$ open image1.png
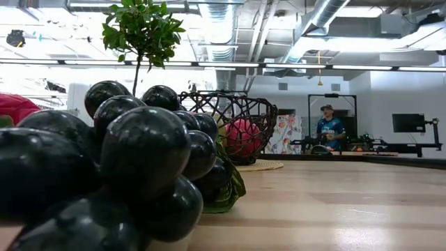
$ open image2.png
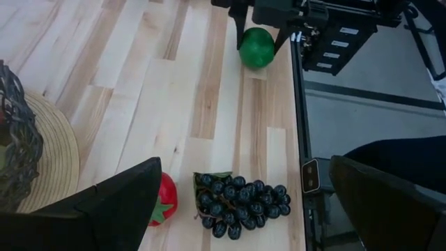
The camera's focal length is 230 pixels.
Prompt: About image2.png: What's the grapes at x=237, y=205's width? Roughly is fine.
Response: About 6 cm.

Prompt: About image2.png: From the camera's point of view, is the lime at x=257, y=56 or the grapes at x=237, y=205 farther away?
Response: The lime.

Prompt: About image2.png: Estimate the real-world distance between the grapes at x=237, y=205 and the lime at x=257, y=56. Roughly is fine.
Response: About 26 cm.

